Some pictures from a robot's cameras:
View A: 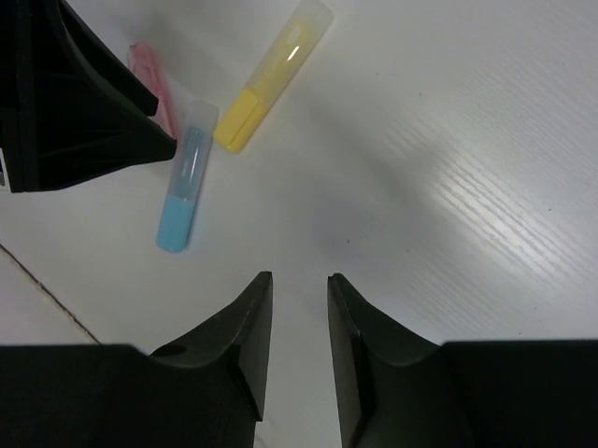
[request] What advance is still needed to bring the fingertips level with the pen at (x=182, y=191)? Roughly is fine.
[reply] Looks like 5 in.
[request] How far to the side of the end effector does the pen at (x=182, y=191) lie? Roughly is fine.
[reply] Maybe 4 in left.
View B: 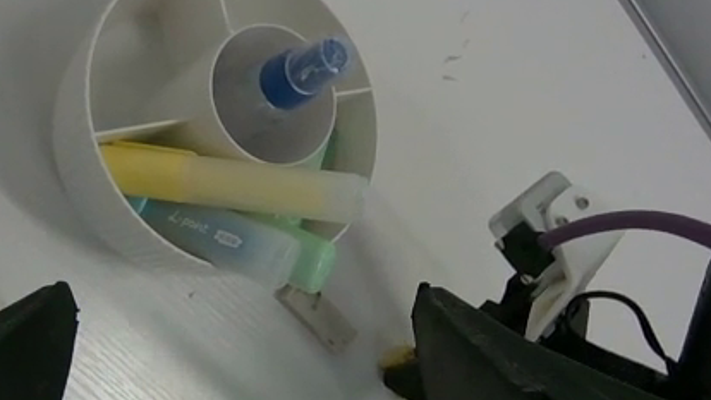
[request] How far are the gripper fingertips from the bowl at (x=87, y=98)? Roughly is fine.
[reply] Looks like 6 in.
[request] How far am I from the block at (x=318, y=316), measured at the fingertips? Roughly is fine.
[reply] About 10 in.
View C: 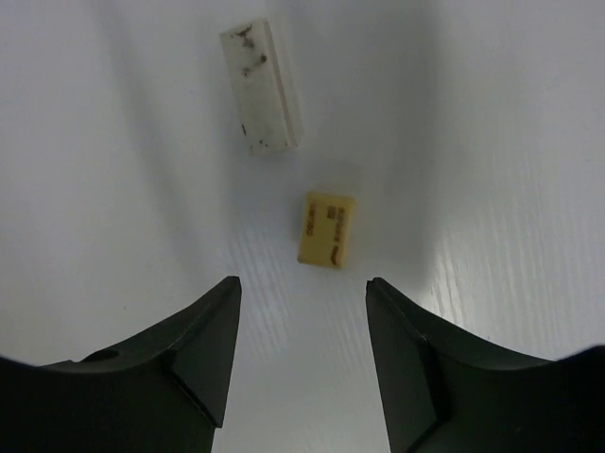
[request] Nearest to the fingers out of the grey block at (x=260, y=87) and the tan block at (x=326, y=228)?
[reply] The tan block is closer.
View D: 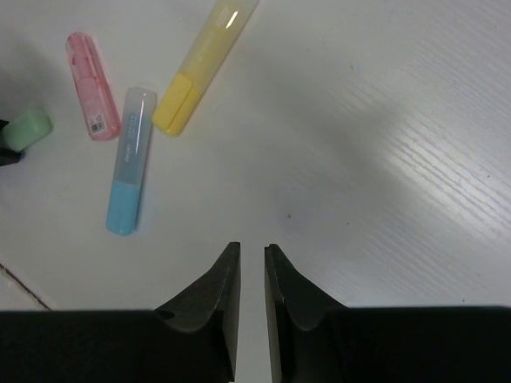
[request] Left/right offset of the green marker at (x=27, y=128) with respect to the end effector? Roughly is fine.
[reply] For the green marker at (x=27, y=128): 8 in left.
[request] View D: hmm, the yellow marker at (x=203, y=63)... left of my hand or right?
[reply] The yellow marker at (x=203, y=63)? left.
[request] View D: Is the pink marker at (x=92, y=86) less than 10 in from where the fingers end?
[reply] yes
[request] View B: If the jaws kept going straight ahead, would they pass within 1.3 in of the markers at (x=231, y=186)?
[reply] no
